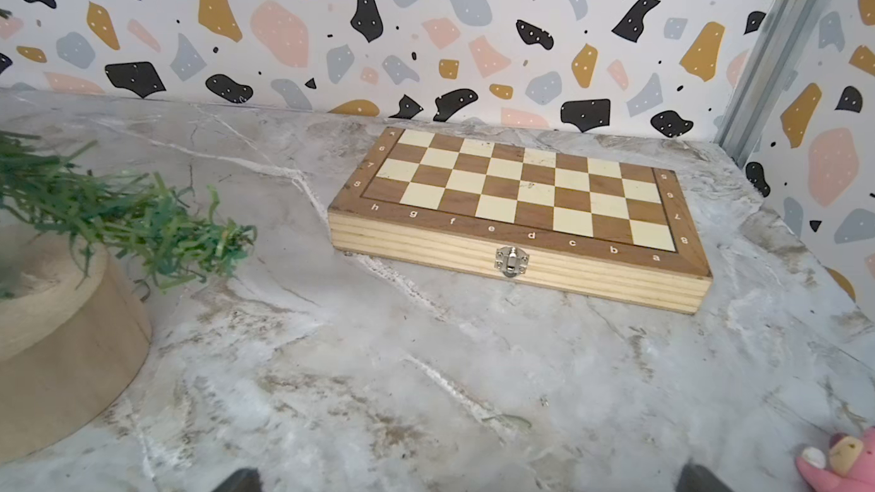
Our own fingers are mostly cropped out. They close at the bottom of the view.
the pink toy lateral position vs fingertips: 16 centimeters right.
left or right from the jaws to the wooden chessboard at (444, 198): Left.
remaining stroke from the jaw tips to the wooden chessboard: 21 centimeters.
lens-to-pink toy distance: 17 centimeters.
